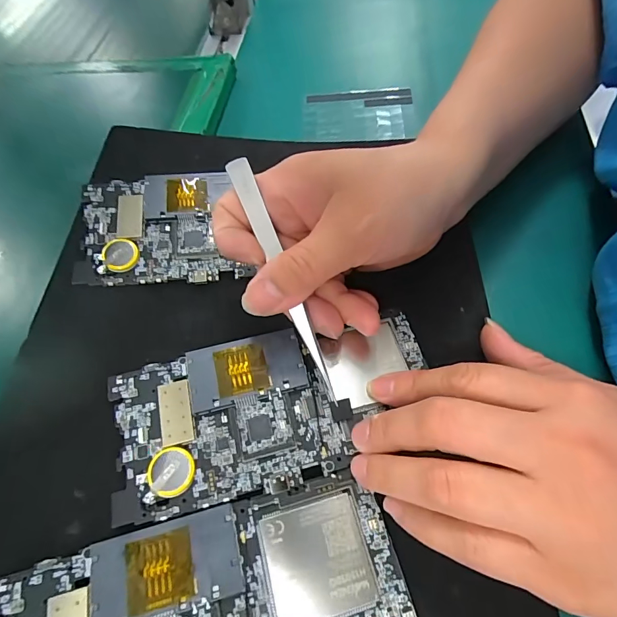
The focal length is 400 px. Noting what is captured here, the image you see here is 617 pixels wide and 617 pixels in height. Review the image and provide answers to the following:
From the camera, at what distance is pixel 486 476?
135 mm

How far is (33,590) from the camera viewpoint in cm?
15.5

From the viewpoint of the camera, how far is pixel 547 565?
0.412 ft

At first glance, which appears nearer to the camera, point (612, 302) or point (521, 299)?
point (612, 302)

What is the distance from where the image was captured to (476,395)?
15.6 cm

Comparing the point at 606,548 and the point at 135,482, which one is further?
the point at 135,482

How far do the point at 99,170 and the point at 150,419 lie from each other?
0.181 m

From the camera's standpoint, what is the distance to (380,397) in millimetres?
188

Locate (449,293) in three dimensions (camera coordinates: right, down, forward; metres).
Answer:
(0.082, -0.009, 0.229)

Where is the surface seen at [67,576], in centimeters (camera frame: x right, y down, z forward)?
(-9.6, 10.7, 15.8)

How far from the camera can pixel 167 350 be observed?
0.215 metres

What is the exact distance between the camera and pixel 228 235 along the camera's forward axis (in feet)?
0.608

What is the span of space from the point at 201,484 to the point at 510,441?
0.419 ft

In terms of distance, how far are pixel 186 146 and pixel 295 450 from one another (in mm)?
231

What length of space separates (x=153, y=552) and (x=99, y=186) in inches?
8.24

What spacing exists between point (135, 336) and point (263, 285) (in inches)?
3.54

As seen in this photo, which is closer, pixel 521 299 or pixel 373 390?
pixel 373 390

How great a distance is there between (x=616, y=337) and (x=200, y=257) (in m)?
0.226

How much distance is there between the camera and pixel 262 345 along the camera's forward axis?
0.670 ft

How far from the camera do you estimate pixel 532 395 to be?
0.147 m

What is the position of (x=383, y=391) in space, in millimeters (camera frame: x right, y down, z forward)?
(36, 40, 188)

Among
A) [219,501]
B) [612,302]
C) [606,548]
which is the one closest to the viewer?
[606,548]

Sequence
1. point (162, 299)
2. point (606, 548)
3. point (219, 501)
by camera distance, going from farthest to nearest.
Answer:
point (162, 299)
point (219, 501)
point (606, 548)
